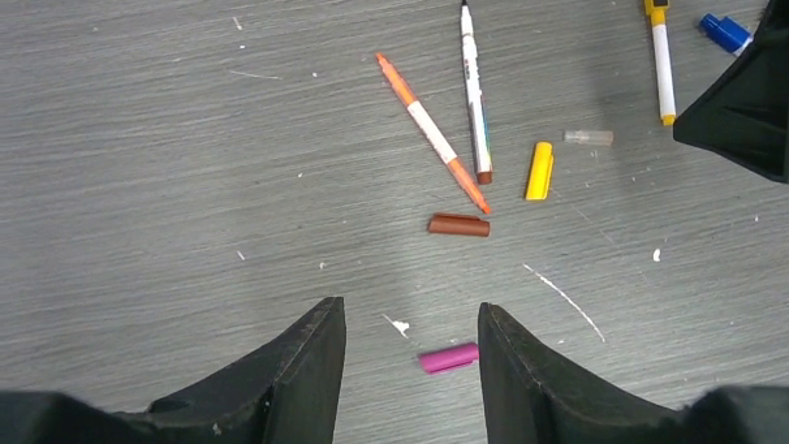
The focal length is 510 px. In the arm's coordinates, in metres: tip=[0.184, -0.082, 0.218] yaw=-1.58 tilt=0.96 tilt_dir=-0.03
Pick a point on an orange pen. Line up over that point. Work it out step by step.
Orange pen: pixel (414, 107)
Going straight down, the gripper lands at: (402, 299)
Offset right in the picture ≈ 0.007 m
Offset up in the picture ≈ 0.133 m
Picture right, in the arm's axes = (cos(yaw), sin(yaw)) = (cos(-1.58), sin(-1.58)) = (-0.009, -1.000)
Picture up, in the arm's axes = (-sin(yaw), cos(yaw)) = (1.000, -0.009)
Move = offset right × picture right + offset up × picture up = 0.007 × (-0.009, -1.000) + 0.133 × (1.000, -0.009) = (0.133, -0.008) m
Goal = tip + move = (0.184, -0.082) + (0.133, -0.008) = (0.317, -0.090) m
Length of the move = √(0.133² + (-0.008)²) = 0.133 m
Lined up before moving (within 0.02 m)? 0.133 ≥ 0.02, so no
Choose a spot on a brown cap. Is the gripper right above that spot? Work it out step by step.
Brown cap: pixel (444, 223)
Going straight down, the gripper lands at: (402, 299)
Offset right in the picture ≈ 0.029 m
Offset up in the picture ≈ 0.052 m
Picture right, in the arm's axes = (cos(yaw), sin(yaw)) = (cos(-1.58), sin(-1.58)) = (-0.009, -1.000)
Picture up, in the arm's axes = (-sin(yaw), cos(yaw)) = (1.000, -0.009)
Move = offset right × picture right + offset up × picture up = 0.029 × (-0.009, -1.000) + 0.052 × (1.000, -0.009) = (0.052, -0.029) m
Goal = tip + move = (0.184, -0.082) + (0.052, -0.029) = (0.236, -0.111) m
Length of the move = √(0.052² + (-0.029)²) = 0.060 m
Lined up (within 0.02 m)? 0.060 ≥ 0.02, so no
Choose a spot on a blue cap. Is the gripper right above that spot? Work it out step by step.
Blue cap: pixel (727, 34)
Going straight down, the gripper lands at: (402, 299)
Offset right in the picture ≈ 0.229 m
Offset up in the picture ≈ 0.191 m
Picture right, in the arm's axes = (cos(yaw), sin(yaw)) = (cos(-1.58), sin(-1.58)) = (-0.009, -1.000)
Picture up, in the arm's axes = (-sin(yaw), cos(yaw)) = (1.000, -0.009)
Move = offset right × picture right + offset up × picture up = 0.229 × (-0.009, -1.000) + 0.191 × (1.000, -0.009) = (0.189, -0.231) m
Goal = tip + move = (0.184, -0.082) + (0.189, -0.231) = (0.373, -0.313) m
Length of the move = √(0.189² + (-0.231)²) = 0.298 m
Lined up (within 0.02 m)? 0.298 ≥ 0.02, so no
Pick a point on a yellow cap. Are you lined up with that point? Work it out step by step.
Yellow cap: pixel (542, 158)
Going straight down, the gripper lands at: (402, 299)
Offset right in the picture ≈ 0.096 m
Offset up in the picture ≈ 0.099 m
Picture right, in the arm's axes = (cos(yaw), sin(yaw)) = (cos(-1.58), sin(-1.58)) = (-0.009, -1.000)
Picture up, in the arm's axes = (-sin(yaw), cos(yaw)) = (1.000, -0.009)
Move = offset right × picture right + offset up × picture up = 0.096 × (-0.009, -1.000) + 0.099 × (1.000, -0.009) = (0.098, -0.097) m
Goal = tip + move = (0.184, -0.082) + (0.098, -0.097) = (0.282, -0.179) m
Length of the move = √(0.098² + (-0.097)²) = 0.138 m
Lined up (within 0.02 m)? 0.138 ≥ 0.02, so no
